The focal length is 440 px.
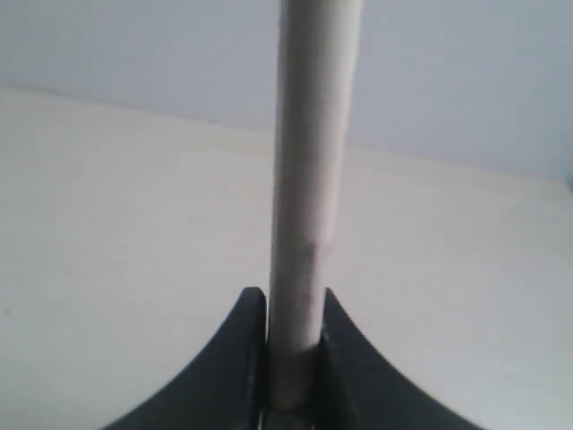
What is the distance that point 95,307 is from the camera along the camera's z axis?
0.992 ft

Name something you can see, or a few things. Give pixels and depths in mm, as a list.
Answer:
- brush (309,179): 69 mm

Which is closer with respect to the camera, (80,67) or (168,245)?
(168,245)

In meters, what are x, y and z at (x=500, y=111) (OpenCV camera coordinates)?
(0.235, -0.095, 0.486)

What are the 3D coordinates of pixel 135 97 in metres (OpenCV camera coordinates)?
(-0.150, -0.101, 0.446)

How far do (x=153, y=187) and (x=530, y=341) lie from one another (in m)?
0.36

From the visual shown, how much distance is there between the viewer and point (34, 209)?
1.118 feet

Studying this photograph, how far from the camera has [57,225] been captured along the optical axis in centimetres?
33.7

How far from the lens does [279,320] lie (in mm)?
84

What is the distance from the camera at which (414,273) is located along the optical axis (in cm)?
40.9

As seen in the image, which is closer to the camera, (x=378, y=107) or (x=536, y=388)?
(x=536, y=388)

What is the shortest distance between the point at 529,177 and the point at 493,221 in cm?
13.0

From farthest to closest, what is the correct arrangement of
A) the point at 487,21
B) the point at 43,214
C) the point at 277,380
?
the point at 487,21, the point at 43,214, the point at 277,380

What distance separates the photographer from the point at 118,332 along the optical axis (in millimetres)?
296

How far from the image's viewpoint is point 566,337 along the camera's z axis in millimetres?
412

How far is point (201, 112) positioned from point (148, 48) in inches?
3.32

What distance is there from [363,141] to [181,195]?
22.6cm

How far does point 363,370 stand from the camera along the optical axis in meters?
0.08
